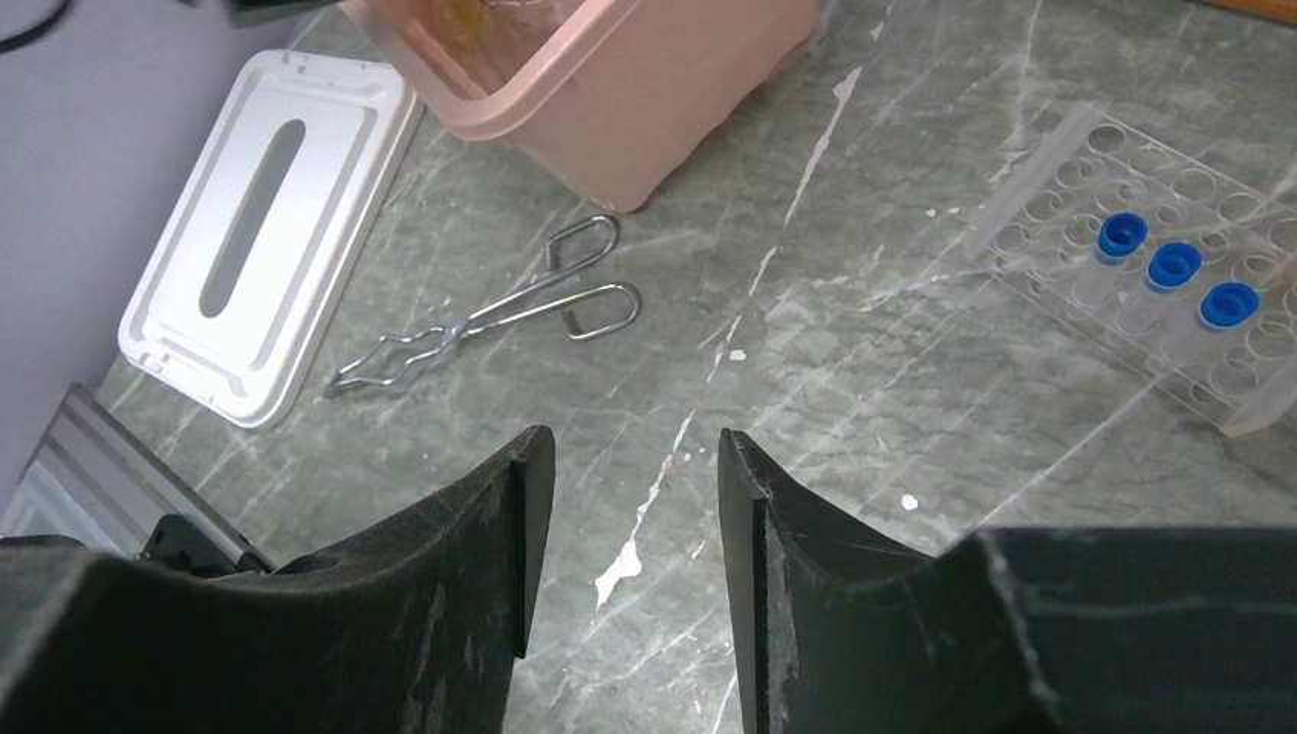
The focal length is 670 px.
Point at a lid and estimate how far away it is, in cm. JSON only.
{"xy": [277, 207], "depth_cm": 50.6}
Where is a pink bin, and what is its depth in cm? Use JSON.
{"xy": [646, 69], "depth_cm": 29.9}
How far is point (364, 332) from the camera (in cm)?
46.4
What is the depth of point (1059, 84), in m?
0.326
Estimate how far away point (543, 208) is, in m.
0.430
